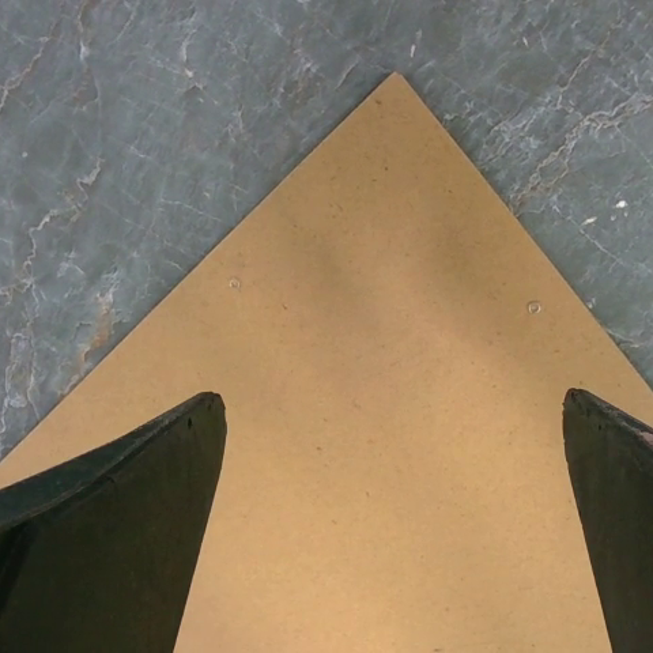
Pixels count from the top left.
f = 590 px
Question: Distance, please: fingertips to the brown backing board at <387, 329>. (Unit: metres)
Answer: approx 0.070 m

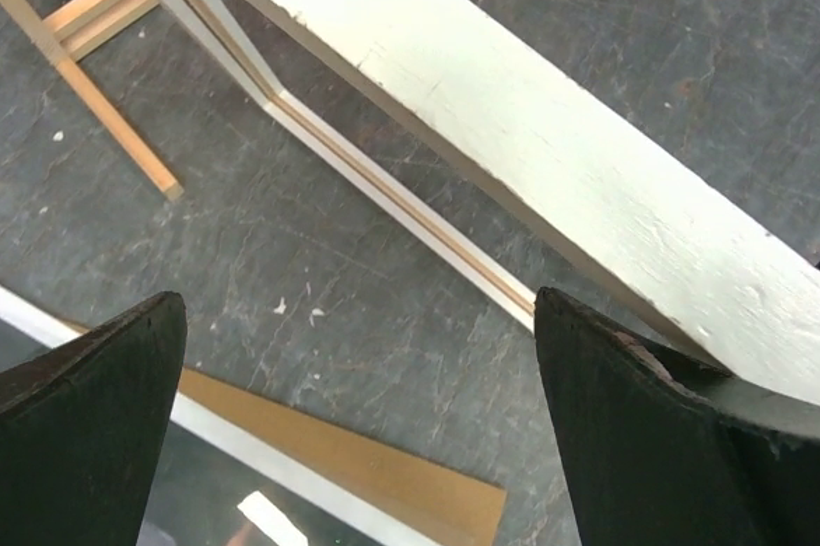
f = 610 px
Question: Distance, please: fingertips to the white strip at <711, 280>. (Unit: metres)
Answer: approx 0.080 m

